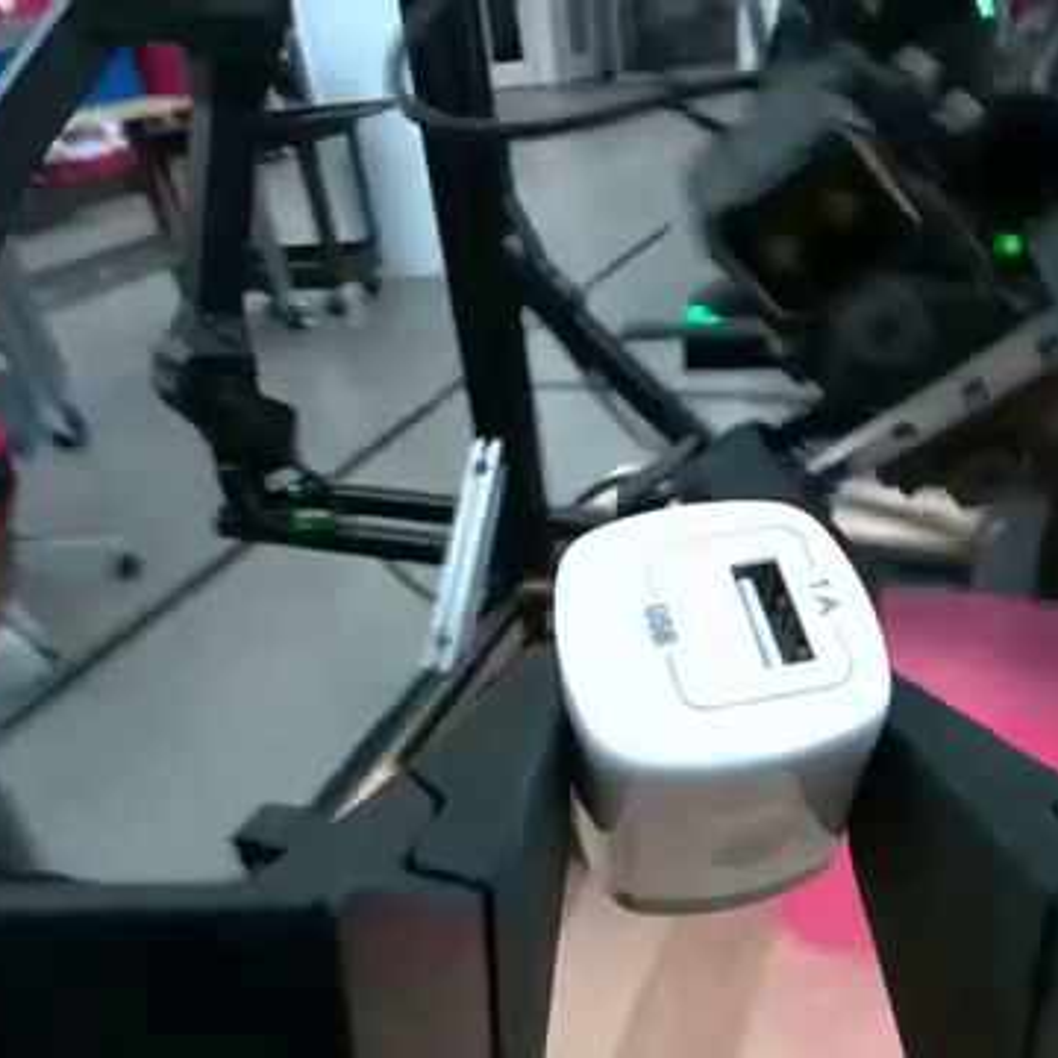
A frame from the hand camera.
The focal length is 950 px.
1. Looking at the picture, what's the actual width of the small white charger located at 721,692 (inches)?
1 in
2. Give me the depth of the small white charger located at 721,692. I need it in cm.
8 cm
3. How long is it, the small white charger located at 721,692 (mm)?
41 mm
